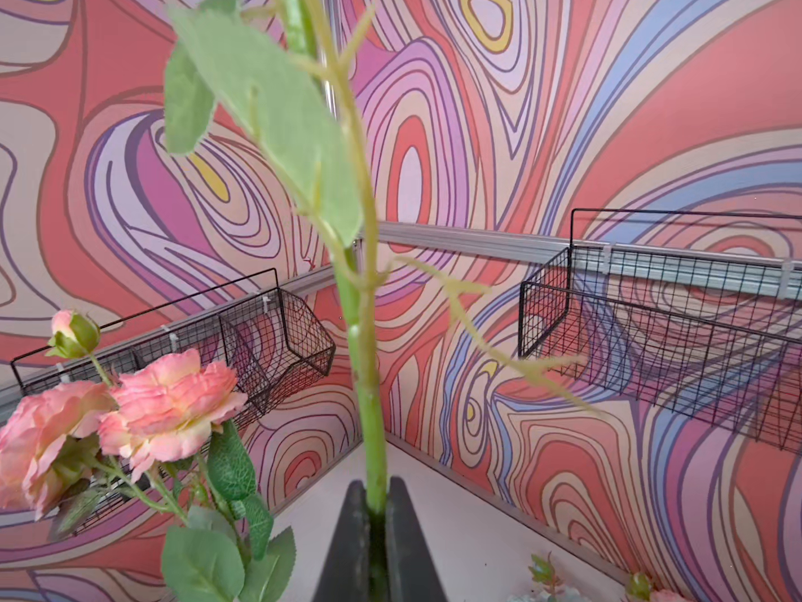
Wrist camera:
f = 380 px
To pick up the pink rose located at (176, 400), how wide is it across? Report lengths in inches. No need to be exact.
Close to 2 inches.
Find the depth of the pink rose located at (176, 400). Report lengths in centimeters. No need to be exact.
Roughly 21 centimeters from the viewpoint.
